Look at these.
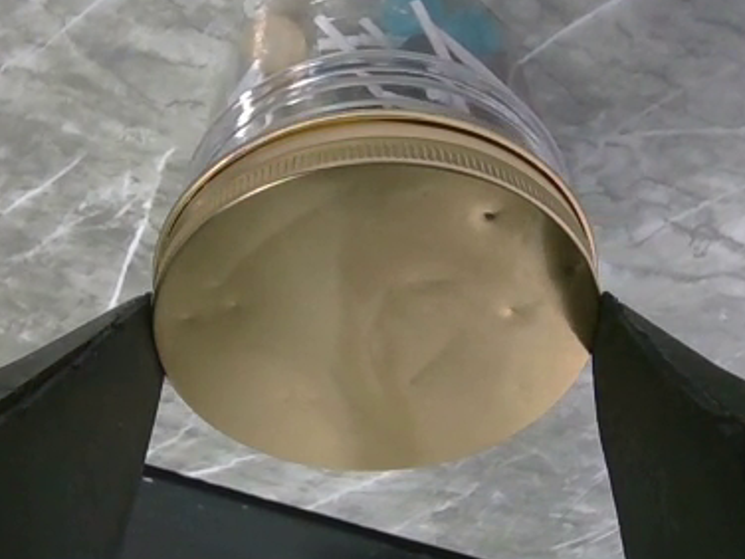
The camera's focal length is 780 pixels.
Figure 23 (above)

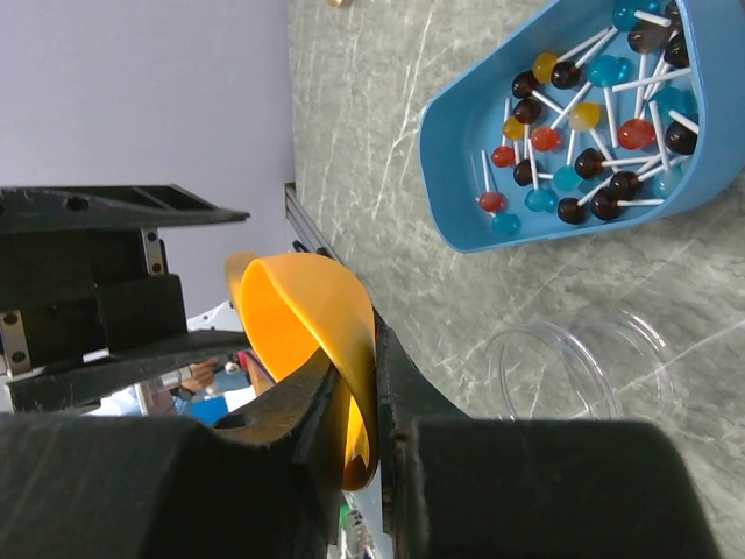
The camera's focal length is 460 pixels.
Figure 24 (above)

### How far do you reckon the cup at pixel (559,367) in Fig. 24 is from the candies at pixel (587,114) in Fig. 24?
~0.161 m.

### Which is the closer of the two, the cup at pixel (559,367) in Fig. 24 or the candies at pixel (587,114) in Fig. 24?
The candies.

